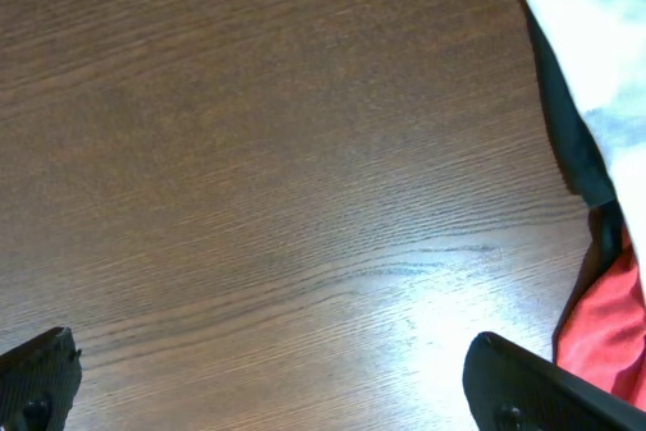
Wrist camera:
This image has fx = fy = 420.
The sideways correction needed to align the end effector with the white cloth at pixel (x=609, y=14) is 0.182 m right.
Ignoring sideways offset, the white cloth at pixel (x=609, y=14) is ahead of the fingertips along the tool axis by 0.174 m.
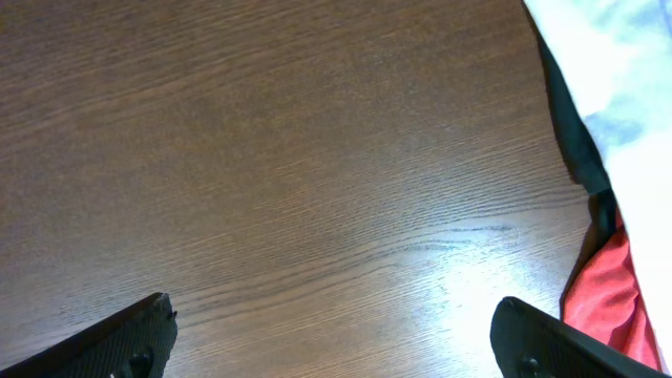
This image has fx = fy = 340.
The sideways correction needed to align the end effector with the white cloth at pixel (x=607, y=36) is 0.181 m right.
Ignoring sideways offset, the white cloth at pixel (x=607, y=36) is ahead of the fingertips along the tool axis by 0.176 m.
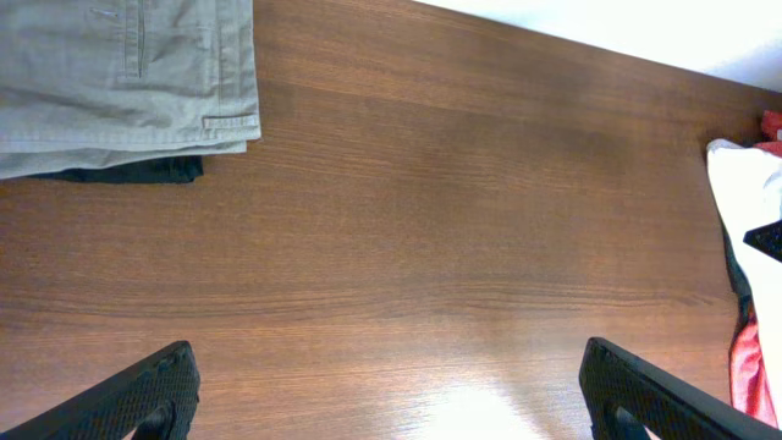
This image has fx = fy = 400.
The sideways correction needed to align the end effector with the black garment at pixel (x=166, y=170) is 0.232 m left.
Ignoring sideways offset, the black garment at pixel (x=166, y=170) is ahead of the fingertips along the tool axis by 0.315 m.
